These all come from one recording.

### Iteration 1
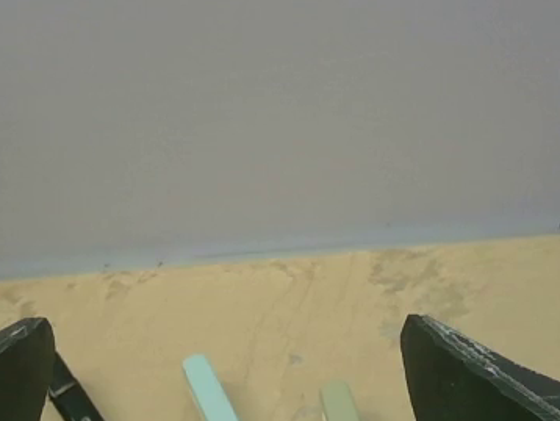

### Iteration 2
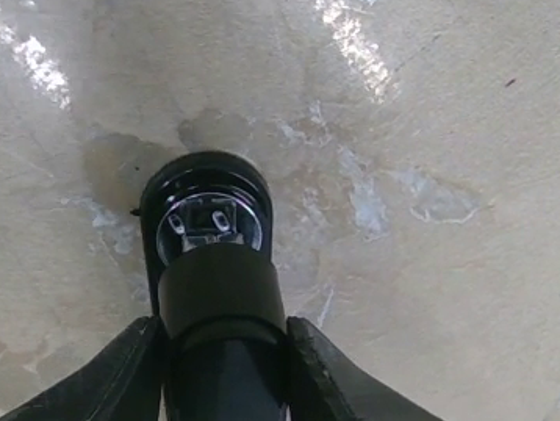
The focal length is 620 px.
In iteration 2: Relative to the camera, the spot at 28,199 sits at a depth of 0.161 m.
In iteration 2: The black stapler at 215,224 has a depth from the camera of 0.151 m.
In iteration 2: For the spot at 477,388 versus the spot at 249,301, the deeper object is the spot at 477,388.
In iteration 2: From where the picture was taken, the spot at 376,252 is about 0.192 m away.
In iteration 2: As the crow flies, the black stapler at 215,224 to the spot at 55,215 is 0.048 m.
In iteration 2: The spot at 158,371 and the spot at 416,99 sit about 0.098 m from each other.
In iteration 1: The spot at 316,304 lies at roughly 0.723 m from the camera.
